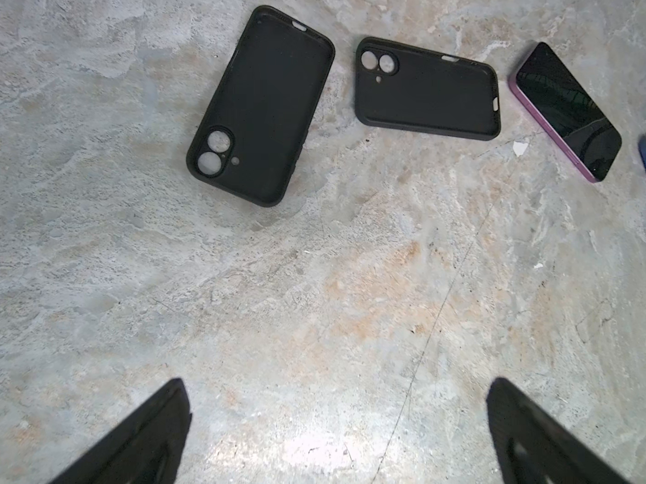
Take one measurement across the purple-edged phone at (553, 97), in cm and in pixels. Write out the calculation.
True size ≈ 14.8 cm
Edge pixels: (523, 59), (610, 167)
Size in pixels = √((610 - 523)² + (167 - 59)²) = 139 px
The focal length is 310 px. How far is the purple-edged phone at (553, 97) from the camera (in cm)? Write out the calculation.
Depth = focal length × true size / size in pixels = 310 × 14.8 / 139 = 33.0 cm
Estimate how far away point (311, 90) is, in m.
0.26
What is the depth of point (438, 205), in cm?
28.3
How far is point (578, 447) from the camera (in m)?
0.07
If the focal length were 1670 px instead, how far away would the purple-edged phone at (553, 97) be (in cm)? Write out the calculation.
Depth = focal length × true size / size in pixels = 1670 × 14.8 / 139 = 177.8 cm
